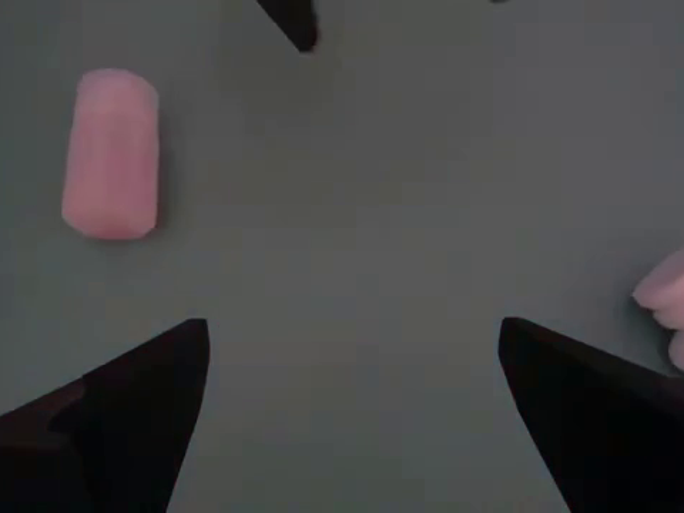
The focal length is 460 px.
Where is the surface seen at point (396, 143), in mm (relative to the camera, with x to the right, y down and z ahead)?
(23, -49, 203)

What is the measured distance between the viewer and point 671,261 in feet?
0.592

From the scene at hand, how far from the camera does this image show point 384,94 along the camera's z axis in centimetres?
21.2

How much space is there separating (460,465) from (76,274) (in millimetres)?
159

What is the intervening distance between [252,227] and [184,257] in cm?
3.0

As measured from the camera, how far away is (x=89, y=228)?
0.536 ft

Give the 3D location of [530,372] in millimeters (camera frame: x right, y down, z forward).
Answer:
(38, 24, 96)

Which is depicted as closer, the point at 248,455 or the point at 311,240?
the point at 248,455

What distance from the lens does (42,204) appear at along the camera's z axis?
0.604 feet

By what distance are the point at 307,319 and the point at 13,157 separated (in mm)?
147

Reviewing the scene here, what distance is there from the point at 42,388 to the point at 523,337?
0.161 m

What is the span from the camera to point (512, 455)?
6.29 inches

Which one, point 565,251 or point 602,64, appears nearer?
point 565,251

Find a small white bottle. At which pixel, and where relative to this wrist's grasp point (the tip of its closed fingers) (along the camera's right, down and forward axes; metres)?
(113, 154), offset (-0.087, -0.057, 0.053)

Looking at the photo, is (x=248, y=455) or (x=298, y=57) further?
(x=298, y=57)

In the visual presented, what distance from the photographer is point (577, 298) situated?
0.596 ft

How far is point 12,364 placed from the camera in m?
0.161

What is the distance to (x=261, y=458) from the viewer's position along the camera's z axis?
0.155 metres
